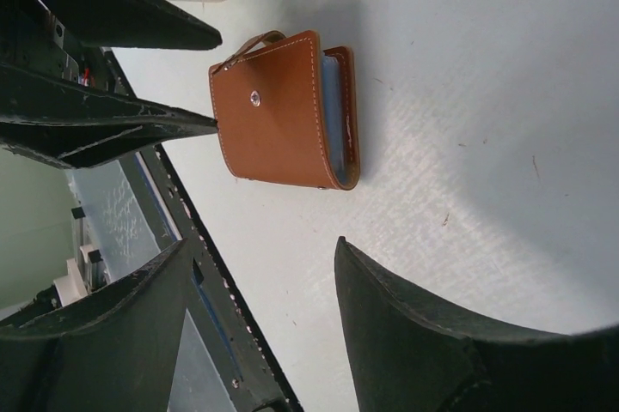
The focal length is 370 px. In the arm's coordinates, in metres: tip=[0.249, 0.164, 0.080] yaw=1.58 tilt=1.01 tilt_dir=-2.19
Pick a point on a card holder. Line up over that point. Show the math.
Card holder: pixel (282, 99)
Spot straight below the gripper: (375, 207)
Error right in the picture ≈ -0.045 m
Error up in the picture ≈ 0.052 m
Picture right, in the arm's axes = (cos(yaw), sin(yaw)) = (cos(1.58), sin(1.58)) = (-0.009, 1.000)
Picture up, in the arm's axes = (-sin(yaw), cos(yaw)) = (-1.000, -0.009)
Move = error right × picture right + error up × picture up = -0.045 × (-0.009, 1.000) + 0.052 × (-1.000, -0.009) = (-0.052, -0.045) m
New position = tip + move = (0.249, 0.164) + (-0.052, -0.045) = (0.197, 0.119) m
Length of the move = √((-0.052)² + (-0.045)²) = 0.069 m
Lined up before the move (within 0.02 m)? 0.069 ≥ 0.02, so no
